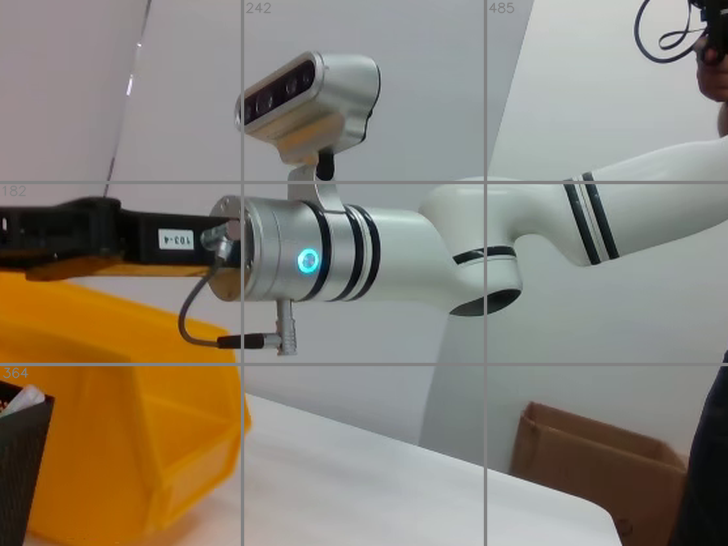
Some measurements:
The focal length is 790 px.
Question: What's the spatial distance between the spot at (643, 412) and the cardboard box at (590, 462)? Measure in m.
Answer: 0.40

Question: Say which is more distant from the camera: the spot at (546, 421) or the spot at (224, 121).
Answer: spot at (546, 421)

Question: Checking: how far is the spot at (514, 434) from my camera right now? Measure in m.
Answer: 2.65

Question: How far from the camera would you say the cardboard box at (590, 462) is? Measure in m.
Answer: 2.33

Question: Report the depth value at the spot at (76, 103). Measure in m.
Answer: 0.79

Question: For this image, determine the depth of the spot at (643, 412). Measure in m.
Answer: 2.62

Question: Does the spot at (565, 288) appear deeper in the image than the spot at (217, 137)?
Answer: yes

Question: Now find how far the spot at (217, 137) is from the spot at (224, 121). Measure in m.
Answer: 0.02

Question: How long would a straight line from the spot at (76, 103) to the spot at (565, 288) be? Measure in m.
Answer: 2.05

